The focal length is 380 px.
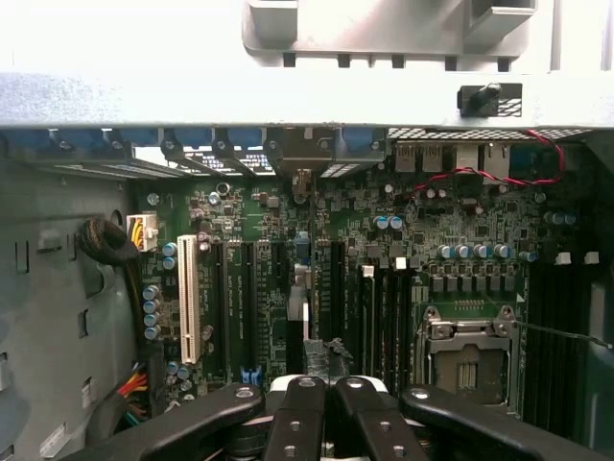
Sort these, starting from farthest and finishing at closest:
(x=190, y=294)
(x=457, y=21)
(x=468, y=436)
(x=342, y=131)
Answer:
(x=457, y=21) → (x=190, y=294) → (x=342, y=131) → (x=468, y=436)

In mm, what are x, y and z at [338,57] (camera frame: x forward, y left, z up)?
(273, -23, 129)

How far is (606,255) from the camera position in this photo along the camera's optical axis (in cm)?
25.9

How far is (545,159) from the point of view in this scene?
0.855 feet

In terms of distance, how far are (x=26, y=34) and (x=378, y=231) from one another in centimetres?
27.9

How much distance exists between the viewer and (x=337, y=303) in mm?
266

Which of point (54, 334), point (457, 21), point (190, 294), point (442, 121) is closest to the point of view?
point (442, 121)

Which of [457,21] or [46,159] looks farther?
[457,21]

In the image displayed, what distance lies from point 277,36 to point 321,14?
36 millimetres

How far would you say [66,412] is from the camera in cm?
18.8

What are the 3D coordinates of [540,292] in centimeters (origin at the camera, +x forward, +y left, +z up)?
(27.1, -17.0, -4.2)

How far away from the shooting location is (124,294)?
0.252m

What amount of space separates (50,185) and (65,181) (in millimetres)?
12

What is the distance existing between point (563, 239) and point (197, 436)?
282mm

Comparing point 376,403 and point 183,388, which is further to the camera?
point 183,388

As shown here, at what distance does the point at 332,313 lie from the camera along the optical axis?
0.266 meters

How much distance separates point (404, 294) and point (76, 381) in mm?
205

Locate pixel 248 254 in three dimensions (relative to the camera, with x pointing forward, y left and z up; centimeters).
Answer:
(25.3, 3.8, -1.3)

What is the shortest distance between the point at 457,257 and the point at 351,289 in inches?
3.09

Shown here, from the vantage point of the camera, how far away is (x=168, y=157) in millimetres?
151

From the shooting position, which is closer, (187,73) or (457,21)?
(187,73)

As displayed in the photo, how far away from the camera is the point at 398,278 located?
261mm

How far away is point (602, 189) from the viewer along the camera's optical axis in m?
0.259
